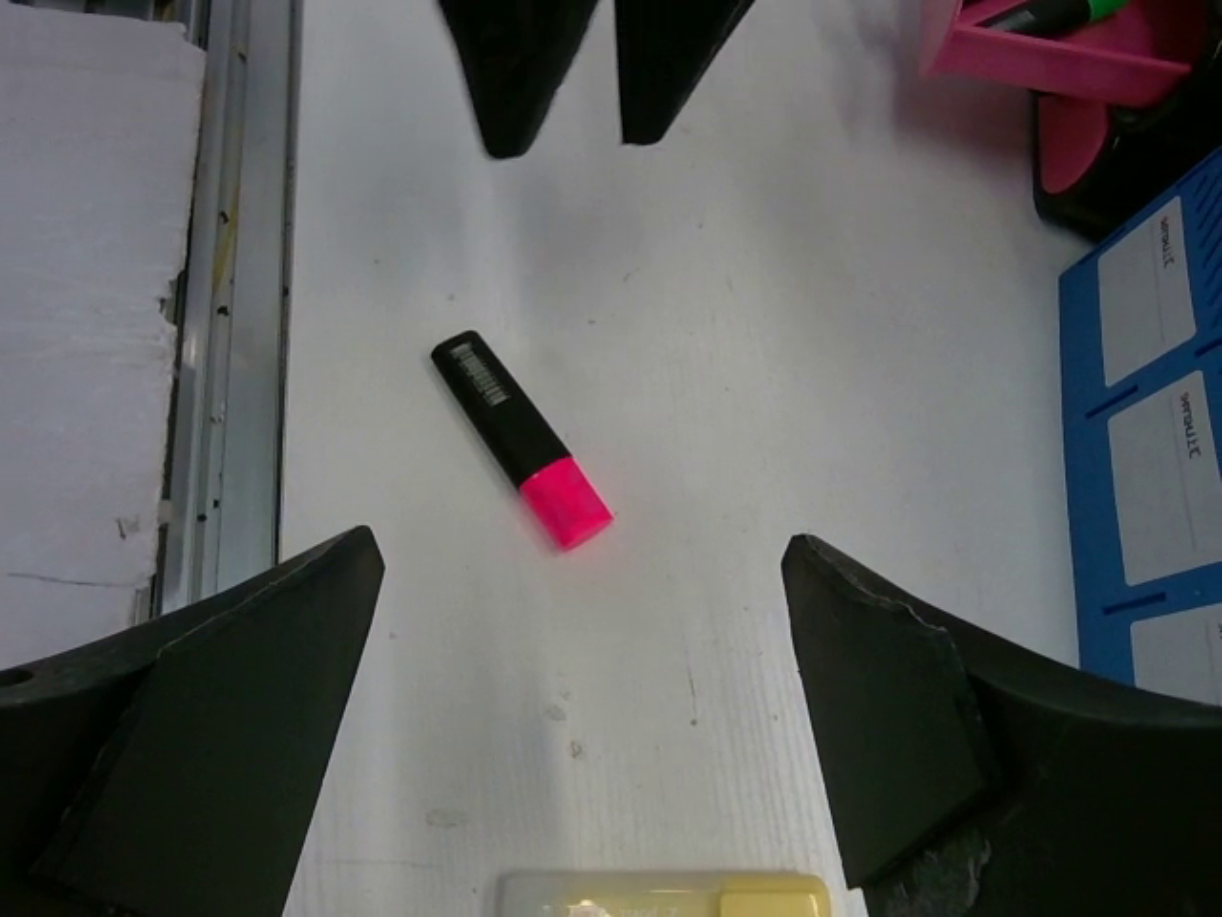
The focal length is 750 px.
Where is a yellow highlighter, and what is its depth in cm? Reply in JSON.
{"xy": [659, 889], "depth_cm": 26.4}
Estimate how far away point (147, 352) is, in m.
0.299
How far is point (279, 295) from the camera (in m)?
0.332
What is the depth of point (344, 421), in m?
0.310
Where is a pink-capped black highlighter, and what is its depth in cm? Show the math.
Position in the image: (545, 472)
Opposite edges: (453, 338), (588, 537)
Size in pixels = √((588 - 453)² + (537 - 338)²) = 240 px
Real size ≈ 10.5 cm
Distance = focal length × real size / size in pixels = 750 × 10.5 / 240 = 32.8 cm
